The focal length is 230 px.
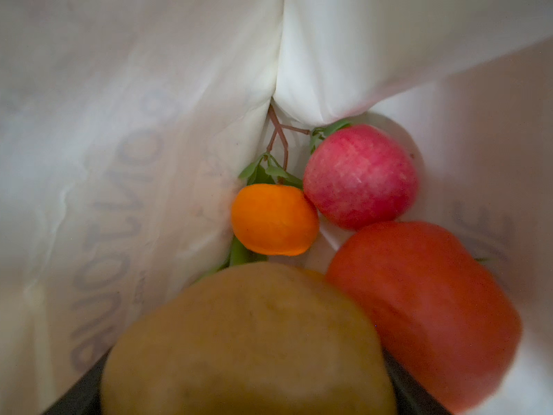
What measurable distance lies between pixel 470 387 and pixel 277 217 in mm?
104

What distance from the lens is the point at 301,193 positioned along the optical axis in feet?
0.53

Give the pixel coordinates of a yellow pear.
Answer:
(247,334)

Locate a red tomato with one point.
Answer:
(427, 305)

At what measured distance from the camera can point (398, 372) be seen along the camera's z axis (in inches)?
2.89

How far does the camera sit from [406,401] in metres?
0.07

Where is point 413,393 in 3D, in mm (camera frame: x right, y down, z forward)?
(35, 45, 67)

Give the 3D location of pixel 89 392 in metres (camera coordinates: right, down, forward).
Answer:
(-0.051, 0.047, 0.057)

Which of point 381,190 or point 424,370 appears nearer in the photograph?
point 424,370

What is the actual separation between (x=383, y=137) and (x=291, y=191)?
2.33 inches

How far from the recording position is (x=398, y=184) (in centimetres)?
12.7

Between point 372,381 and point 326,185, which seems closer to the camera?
point 372,381

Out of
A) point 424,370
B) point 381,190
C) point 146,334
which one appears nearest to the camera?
point 146,334

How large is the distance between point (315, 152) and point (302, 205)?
0.03 metres

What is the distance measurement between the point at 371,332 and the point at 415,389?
17mm

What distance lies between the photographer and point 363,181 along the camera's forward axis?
129 millimetres

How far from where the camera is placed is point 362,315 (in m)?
0.08

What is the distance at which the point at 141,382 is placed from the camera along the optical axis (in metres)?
0.05

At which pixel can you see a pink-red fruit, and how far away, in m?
(360, 175), 0.129 m

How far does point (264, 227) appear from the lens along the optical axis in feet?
0.50
